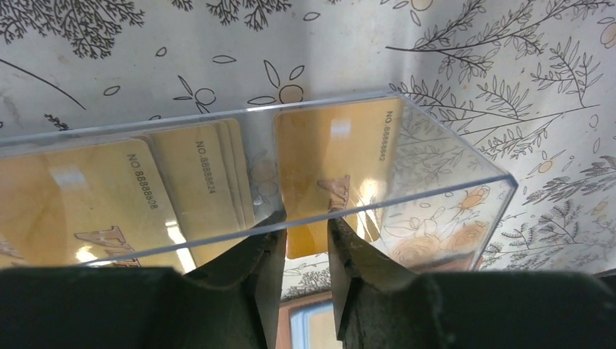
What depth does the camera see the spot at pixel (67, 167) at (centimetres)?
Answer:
10.3 cm
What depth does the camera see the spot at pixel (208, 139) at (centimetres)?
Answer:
11.9 cm
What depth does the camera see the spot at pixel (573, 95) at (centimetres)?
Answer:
15.9 cm
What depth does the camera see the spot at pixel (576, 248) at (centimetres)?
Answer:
27.4 cm
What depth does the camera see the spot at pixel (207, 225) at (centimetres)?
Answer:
14.2 cm
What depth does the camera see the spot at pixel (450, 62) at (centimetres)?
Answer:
12.9 cm
